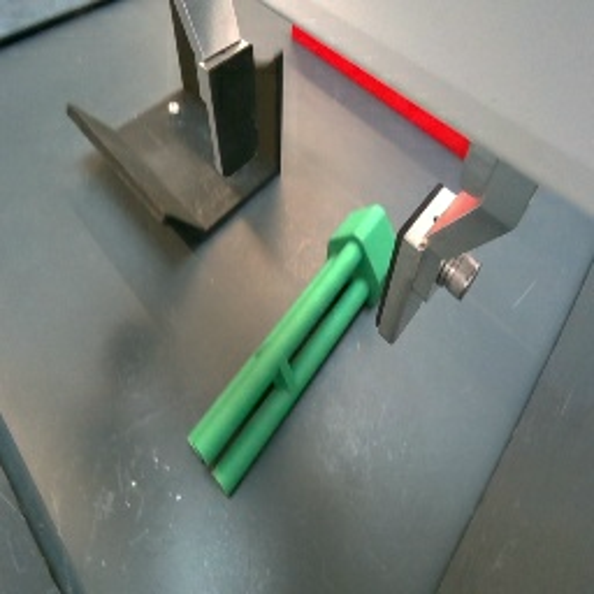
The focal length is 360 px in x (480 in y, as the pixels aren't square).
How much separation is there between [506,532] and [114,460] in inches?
7.59

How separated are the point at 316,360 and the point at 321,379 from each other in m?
0.012

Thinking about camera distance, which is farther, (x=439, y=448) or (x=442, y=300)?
(x=442, y=300)

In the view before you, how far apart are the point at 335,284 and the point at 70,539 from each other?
16.5 centimetres

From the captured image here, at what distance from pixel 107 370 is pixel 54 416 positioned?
32 mm

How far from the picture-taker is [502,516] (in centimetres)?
16.8

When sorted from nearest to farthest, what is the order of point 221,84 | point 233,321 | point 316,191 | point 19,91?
1. point 221,84
2. point 233,321
3. point 316,191
4. point 19,91

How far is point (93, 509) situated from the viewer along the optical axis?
17.8 centimetres

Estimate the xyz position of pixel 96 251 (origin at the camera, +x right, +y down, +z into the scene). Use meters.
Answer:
(-0.135, -0.024, 0.250)

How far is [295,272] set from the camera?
0.815 ft

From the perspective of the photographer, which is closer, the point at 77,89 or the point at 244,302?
the point at 244,302

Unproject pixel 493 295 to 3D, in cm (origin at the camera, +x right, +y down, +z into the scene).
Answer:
(13.9, -0.1, 24.6)

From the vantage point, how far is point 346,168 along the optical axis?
0.978 ft

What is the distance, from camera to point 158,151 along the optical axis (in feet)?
0.943

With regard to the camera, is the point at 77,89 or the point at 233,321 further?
the point at 77,89

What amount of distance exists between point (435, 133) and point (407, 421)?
0.675 ft

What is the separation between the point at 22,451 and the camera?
189 mm

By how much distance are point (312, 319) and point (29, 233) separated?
0.210 meters

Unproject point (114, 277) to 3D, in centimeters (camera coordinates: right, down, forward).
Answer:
(-11.7, -1.0, 24.1)

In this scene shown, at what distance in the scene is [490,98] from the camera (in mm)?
60

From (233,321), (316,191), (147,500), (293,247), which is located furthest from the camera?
(316,191)

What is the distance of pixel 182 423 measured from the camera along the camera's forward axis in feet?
0.654

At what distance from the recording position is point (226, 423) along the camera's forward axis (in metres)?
0.171
